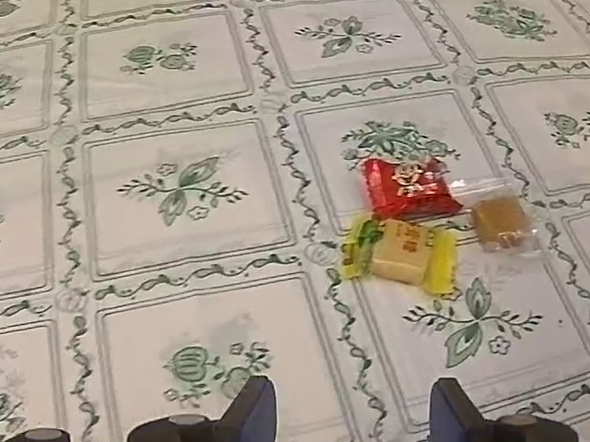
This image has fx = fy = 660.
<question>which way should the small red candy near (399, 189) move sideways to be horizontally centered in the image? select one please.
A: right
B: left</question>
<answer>B</answer>
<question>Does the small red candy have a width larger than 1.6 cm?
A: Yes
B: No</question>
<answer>A</answer>
